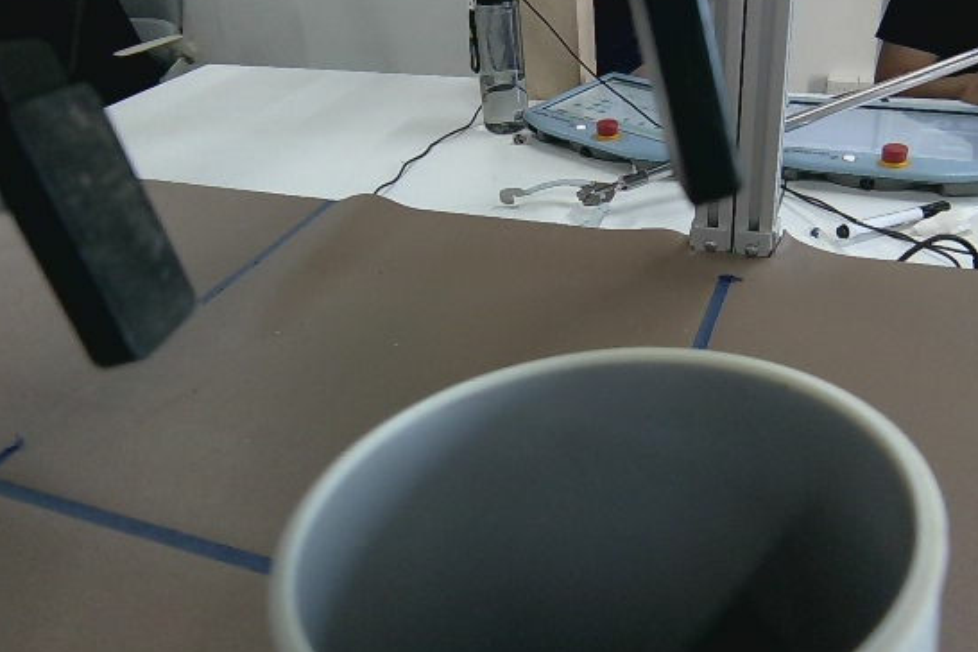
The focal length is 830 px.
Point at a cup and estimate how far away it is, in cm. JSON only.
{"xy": [624, 531], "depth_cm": 14.3}
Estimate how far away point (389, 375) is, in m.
0.568
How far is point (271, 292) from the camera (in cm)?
67.5
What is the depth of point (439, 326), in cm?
61.4
